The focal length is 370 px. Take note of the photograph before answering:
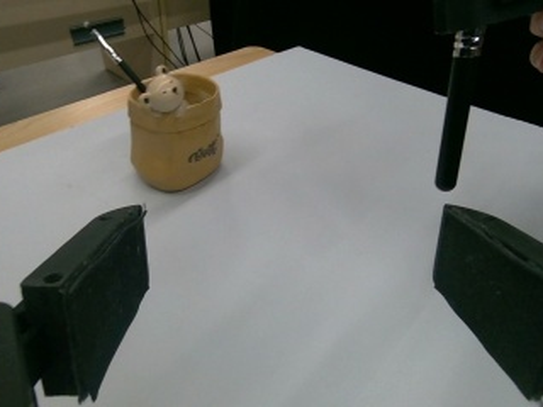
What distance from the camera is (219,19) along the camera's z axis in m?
1.433

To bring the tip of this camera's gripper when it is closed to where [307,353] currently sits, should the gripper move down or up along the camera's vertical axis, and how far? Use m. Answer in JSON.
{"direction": "down", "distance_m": 0.083}

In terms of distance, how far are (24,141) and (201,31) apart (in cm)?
161.8

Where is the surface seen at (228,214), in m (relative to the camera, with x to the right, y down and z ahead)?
(-0.037, 0.009, 0.310)

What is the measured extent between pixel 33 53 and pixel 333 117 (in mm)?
1303

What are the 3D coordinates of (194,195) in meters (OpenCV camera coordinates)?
(-0.069, -0.007, 0.325)

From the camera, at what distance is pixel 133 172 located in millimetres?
346

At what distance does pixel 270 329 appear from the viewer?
0.764ft

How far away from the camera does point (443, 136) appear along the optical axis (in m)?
0.207

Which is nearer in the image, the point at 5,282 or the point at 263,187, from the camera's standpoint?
the point at 5,282

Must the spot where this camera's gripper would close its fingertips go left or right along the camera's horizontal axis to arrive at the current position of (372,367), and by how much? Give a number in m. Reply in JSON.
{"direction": "right", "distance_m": 0.055}

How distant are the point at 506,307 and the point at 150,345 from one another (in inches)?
7.83

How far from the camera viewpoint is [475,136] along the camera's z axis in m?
0.432

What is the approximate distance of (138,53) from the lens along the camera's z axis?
1.703 metres

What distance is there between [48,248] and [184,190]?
117mm

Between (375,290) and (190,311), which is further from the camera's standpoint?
(375,290)

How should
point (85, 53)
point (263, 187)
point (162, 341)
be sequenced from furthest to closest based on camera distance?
point (85, 53) → point (263, 187) → point (162, 341)

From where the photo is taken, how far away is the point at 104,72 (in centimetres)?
196.9

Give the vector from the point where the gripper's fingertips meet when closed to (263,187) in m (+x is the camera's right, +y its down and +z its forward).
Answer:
(-0.011, -0.022, 0.226)

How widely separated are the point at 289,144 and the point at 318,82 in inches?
6.78

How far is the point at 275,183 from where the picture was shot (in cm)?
34.4

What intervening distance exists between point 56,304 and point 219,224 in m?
0.241

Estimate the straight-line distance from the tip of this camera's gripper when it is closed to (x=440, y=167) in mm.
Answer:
139

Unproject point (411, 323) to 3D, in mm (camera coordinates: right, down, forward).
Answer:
(91, 78, 244)

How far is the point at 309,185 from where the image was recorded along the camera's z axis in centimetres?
34.6

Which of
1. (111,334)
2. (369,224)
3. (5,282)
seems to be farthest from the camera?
(369,224)

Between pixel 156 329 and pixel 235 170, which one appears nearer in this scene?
pixel 156 329
